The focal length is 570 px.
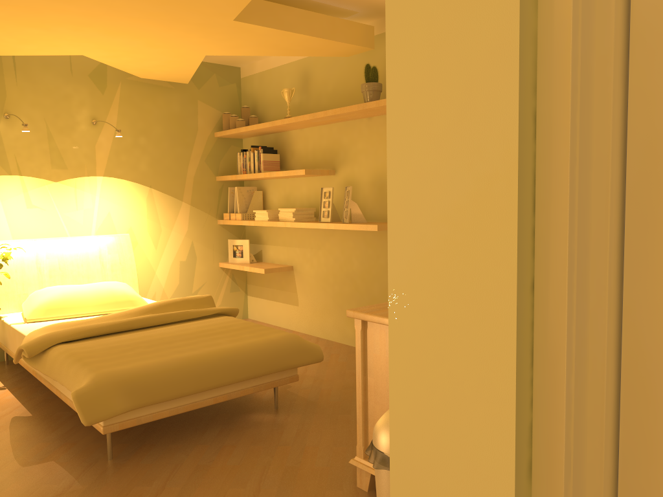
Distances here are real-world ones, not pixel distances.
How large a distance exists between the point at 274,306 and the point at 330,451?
2718 millimetres

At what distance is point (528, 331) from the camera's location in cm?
114

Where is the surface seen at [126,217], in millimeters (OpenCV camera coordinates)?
(-1705, -261, 4776)

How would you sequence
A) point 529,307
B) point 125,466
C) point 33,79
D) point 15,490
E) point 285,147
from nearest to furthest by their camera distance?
1. point 529,307
2. point 15,490
3. point 125,466
4. point 33,79
5. point 285,147

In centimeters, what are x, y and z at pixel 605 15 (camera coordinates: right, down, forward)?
(52, -44, 108)

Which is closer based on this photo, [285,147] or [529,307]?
[529,307]

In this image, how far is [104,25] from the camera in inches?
128

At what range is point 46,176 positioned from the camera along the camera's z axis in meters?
4.36

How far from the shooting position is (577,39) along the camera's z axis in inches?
41.8

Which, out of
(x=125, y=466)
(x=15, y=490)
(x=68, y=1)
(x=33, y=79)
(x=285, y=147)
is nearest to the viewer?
(x=15, y=490)

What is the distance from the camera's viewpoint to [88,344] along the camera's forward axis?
2961mm

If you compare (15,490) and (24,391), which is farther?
(24,391)

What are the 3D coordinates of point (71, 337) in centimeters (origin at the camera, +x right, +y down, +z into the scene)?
(-136, 46, 299)

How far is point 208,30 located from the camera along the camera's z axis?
11.1 feet

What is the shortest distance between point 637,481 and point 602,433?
0.11 metres

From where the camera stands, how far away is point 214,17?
124 inches

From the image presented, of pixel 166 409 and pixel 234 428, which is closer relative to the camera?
pixel 166 409

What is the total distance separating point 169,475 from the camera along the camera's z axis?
7.93 ft

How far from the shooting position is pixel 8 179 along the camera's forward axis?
165 inches

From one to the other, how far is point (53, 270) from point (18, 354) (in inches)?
56.3

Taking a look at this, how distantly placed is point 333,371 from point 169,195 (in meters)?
2.25

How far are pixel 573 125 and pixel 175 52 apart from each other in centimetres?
337

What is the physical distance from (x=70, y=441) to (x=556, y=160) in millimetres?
2645
